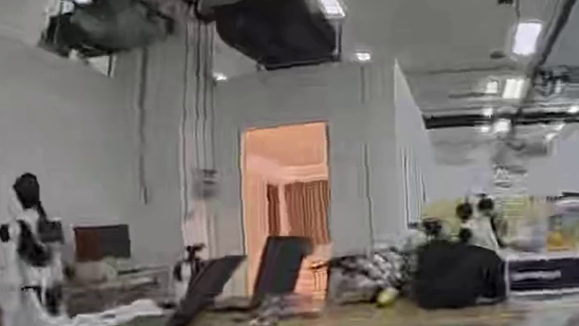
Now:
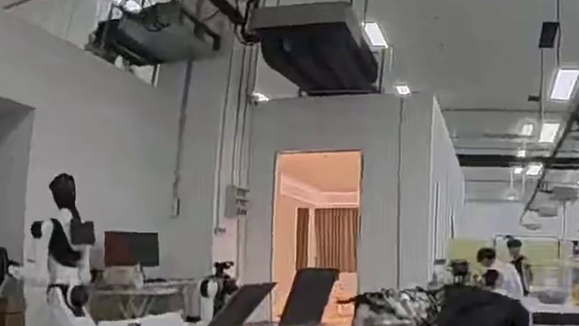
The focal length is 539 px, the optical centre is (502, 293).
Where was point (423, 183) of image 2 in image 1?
[390, 149]
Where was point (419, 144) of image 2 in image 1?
[383, 110]
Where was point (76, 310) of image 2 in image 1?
[52, 310]
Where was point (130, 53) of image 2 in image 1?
[84, 45]
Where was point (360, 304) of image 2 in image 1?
[332, 269]
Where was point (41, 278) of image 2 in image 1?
[13, 282]
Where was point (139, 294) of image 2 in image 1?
[113, 287]
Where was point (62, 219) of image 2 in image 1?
[28, 219]
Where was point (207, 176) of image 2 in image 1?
[172, 161]
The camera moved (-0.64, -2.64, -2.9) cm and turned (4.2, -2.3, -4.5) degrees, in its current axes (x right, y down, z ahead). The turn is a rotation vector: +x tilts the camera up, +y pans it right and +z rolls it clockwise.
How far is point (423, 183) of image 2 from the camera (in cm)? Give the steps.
In image 1: (390, 149)
Lens distortion: small
Without the rotation = (390, 149) rotated by (-4.2, 2.3, 4.5) degrees = (424, 184)
Shift in x = 424 - 423 = 1 px, too small to triangulate
Depth by eye ≈ 635.2 cm
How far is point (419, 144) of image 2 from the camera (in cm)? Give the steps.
In image 1: (383, 110)
Lens distortion: too large to triangulate
Depth by eye ≈ 632.4 cm
